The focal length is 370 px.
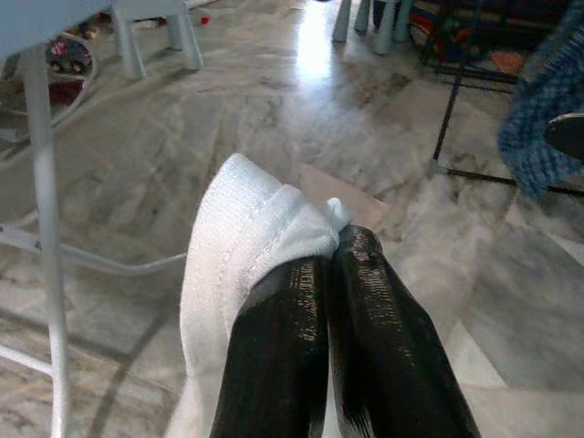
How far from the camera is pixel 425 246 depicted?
1.000 meters

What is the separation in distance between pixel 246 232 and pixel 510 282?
103.9 cm

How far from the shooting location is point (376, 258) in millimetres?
73

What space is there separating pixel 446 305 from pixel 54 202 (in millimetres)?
826

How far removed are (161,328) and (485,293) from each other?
779 mm

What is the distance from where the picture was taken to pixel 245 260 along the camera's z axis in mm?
78

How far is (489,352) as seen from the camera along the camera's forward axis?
826 mm

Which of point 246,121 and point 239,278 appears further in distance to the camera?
point 246,121

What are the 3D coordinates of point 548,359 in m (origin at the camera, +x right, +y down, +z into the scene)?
(0.564, 0.314, 0.826)

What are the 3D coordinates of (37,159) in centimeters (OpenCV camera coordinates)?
(-33.7, -7.9, 47.9)

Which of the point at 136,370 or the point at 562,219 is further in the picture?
the point at 562,219

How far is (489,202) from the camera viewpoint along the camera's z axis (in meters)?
1.134

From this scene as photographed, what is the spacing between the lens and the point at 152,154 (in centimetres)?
120.1

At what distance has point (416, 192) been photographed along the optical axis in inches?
45.09

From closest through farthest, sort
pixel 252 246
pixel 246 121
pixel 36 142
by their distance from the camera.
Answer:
pixel 252 246, pixel 36 142, pixel 246 121

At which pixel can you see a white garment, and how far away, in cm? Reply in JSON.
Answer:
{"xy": [246, 219], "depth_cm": 8.0}

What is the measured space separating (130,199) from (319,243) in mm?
1096

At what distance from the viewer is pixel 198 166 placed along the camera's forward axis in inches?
46.26
